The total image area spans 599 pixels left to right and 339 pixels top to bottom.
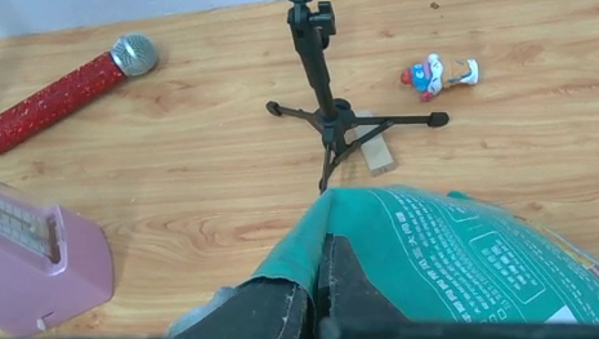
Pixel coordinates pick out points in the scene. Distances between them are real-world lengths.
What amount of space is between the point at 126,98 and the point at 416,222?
60.4 centimetres

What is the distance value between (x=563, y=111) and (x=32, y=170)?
60.1 cm

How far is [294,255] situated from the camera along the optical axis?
0.406 ft

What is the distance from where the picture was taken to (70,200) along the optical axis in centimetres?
63.9

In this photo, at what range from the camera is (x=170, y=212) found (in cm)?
59.4

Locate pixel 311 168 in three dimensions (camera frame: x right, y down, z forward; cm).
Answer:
(1.3, -0.1, 58.0)

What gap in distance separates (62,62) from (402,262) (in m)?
0.731

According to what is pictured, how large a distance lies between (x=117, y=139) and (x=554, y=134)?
1.599 feet

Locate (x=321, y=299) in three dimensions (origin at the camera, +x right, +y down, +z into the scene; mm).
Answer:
(4, 24, 100)

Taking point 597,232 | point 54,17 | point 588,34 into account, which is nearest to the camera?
point 597,232

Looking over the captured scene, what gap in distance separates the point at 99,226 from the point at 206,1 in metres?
0.335

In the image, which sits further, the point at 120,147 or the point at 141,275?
the point at 120,147

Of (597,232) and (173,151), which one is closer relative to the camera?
(597,232)

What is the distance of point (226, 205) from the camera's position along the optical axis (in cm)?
58.2

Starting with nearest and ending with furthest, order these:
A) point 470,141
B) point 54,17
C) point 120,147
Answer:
1. point 470,141
2. point 120,147
3. point 54,17

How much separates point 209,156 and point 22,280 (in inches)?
8.60

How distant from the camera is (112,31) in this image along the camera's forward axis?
2.585ft

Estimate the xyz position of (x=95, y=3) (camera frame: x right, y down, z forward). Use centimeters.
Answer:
(-27.5, -22.6, 77.6)

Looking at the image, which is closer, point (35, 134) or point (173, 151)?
point (173, 151)

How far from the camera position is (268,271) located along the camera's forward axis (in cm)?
11.5

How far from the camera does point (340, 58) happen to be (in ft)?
2.148

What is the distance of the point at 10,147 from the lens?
2.301ft

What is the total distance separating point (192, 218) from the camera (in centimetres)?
58.3
